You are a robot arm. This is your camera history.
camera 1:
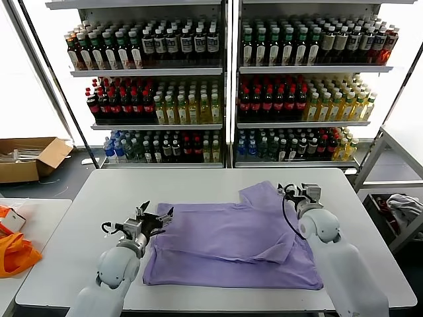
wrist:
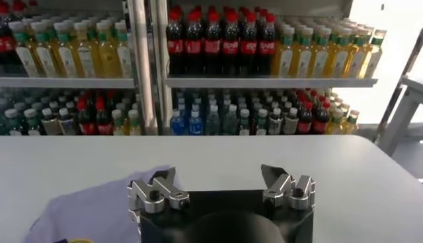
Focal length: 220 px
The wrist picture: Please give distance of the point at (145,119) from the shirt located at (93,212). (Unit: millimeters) around 587 millimeters
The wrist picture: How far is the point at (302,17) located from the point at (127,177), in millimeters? around 1093 millimeters
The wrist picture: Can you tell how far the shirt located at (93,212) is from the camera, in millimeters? around 245 millimeters
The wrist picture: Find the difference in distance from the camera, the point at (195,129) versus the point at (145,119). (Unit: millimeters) around 158 millimeters
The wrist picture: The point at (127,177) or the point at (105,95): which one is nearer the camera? the point at (127,177)
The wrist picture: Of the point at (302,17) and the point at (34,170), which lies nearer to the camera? the point at (34,170)
